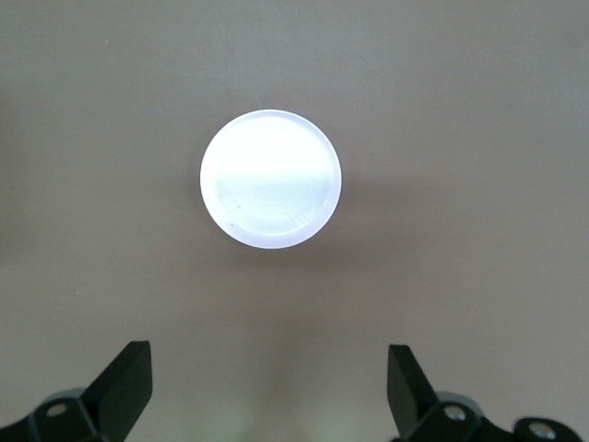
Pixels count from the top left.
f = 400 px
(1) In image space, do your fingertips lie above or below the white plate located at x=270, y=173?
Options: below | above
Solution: below
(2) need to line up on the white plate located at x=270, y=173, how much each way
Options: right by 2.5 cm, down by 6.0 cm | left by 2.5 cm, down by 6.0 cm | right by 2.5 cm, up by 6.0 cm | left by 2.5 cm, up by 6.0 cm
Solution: left by 2.5 cm, up by 6.0 cm
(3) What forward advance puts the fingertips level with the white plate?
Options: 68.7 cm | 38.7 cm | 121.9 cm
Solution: 38.7 cm
